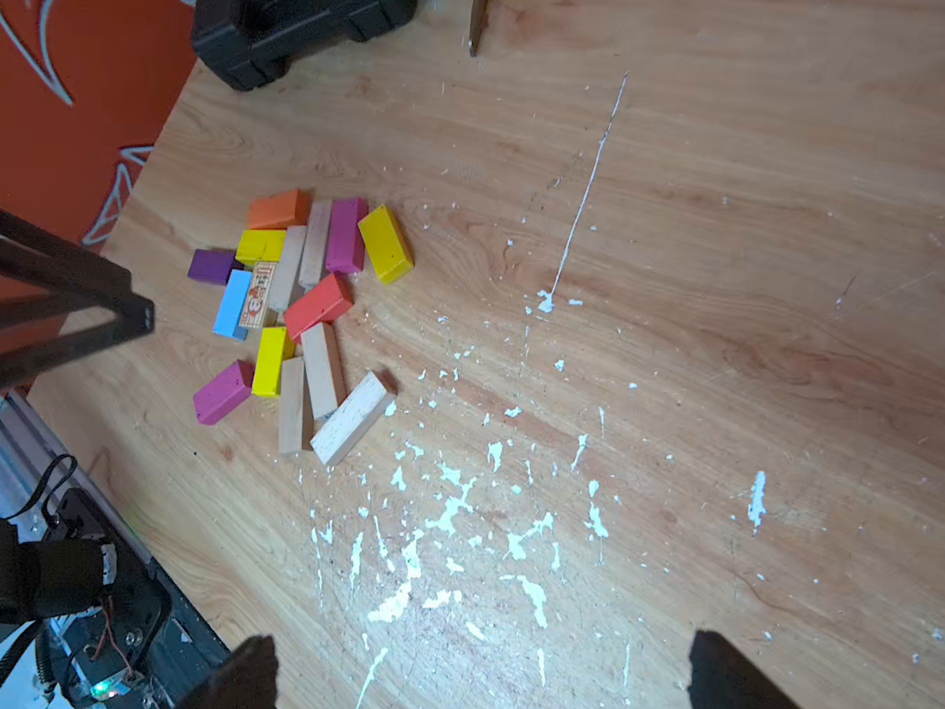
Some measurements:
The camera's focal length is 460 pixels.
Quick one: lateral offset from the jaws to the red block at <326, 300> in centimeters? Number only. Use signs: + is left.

+13.9

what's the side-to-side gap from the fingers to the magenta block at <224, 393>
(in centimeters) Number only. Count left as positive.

+24.0

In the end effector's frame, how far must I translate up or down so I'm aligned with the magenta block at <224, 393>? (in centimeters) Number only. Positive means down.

+9.9

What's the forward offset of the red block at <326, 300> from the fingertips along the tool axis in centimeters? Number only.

32.7

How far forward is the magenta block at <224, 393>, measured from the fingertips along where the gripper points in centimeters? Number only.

31.5

